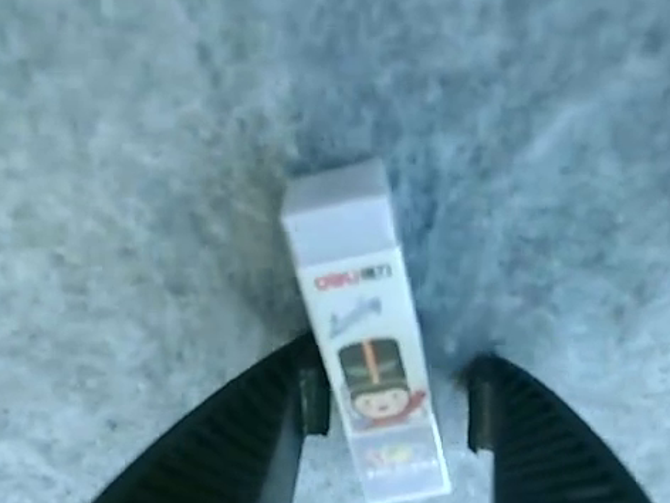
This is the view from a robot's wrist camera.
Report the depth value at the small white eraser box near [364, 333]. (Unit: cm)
Around 10.3 cm.
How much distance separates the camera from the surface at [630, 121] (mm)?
Around 96 mm.
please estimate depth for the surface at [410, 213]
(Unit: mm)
Around 108 mm.
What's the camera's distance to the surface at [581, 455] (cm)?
Around 9.2 cm.
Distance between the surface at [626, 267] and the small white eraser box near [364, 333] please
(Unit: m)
Around 0.047 m.
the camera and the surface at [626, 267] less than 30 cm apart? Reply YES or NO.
YES.
